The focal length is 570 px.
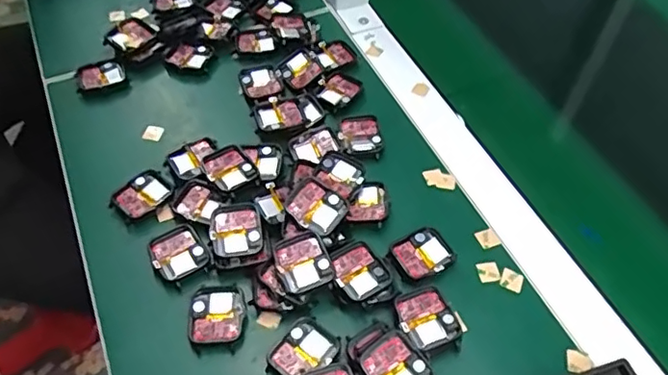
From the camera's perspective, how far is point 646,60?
2.981 ft

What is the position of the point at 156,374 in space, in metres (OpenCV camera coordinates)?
(-0.119, 0.125, 0.380)

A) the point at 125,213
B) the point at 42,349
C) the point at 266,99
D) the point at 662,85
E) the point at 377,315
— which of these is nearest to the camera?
the point at 377,315

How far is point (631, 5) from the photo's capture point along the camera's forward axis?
0.830m

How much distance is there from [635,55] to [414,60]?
52.9cm

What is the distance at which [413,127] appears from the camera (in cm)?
50.5

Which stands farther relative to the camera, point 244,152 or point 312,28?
point 312,28

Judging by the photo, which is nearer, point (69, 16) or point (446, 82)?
point (446, 82)

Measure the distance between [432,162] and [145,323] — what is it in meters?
0.262

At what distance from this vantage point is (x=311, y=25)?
1.918 ft

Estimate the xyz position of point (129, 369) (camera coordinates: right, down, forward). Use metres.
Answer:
(-0.137, 0.122, 0.381)

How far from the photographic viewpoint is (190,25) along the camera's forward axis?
22.50 inches

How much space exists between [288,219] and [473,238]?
14.6 cm

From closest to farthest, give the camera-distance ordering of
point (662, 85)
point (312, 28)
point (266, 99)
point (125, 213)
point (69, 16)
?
point (125, 213) < point (266, 99) < point (312, 28) < point (69, 16) < point (662, 85)

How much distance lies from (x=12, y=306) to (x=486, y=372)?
1072mm

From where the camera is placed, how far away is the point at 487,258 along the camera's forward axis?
1.434 feet

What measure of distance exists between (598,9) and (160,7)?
62.4 cm

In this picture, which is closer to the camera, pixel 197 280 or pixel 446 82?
pixel 197 280

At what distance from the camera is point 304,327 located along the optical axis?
1.285 ft

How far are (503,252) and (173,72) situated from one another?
1.142 ft

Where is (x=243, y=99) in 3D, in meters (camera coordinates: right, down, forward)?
(-0.084, -0.081, 0.522)

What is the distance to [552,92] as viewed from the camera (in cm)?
95.1

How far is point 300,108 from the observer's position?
0.507 metres
